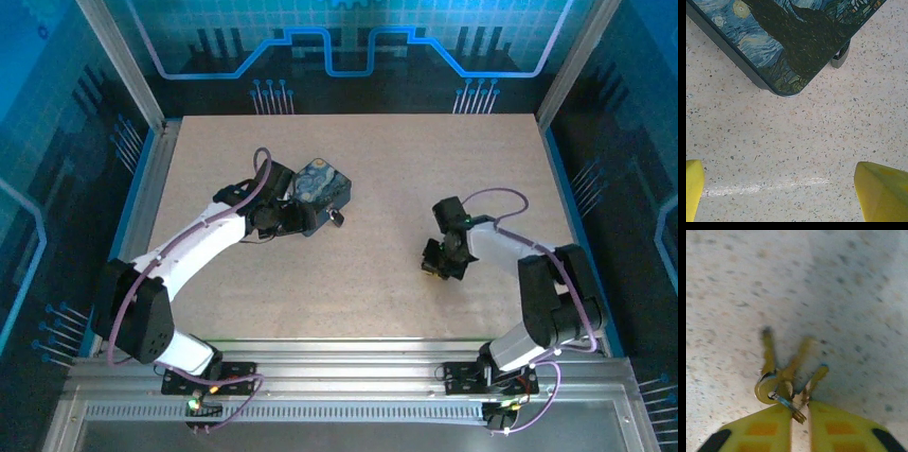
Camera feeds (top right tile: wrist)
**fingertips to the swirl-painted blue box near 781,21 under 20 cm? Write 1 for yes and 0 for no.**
1

